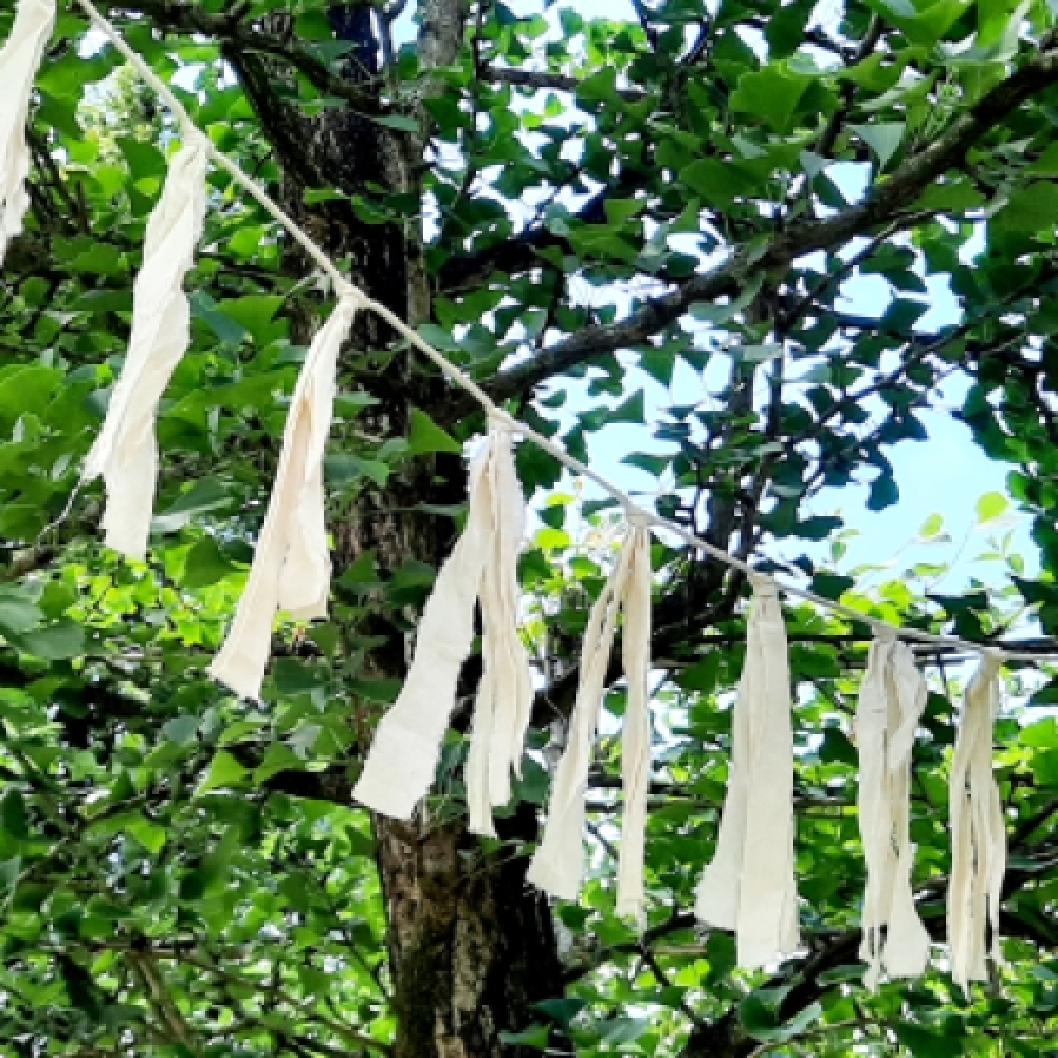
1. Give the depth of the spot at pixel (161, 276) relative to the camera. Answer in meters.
1.43
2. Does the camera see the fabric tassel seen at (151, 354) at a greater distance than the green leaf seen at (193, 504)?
no
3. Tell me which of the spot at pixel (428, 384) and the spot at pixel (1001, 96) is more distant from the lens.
spot at pixel (428, 384)
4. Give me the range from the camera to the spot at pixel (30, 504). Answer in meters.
1.79
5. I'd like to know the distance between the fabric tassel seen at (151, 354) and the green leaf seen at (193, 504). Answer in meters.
0.29
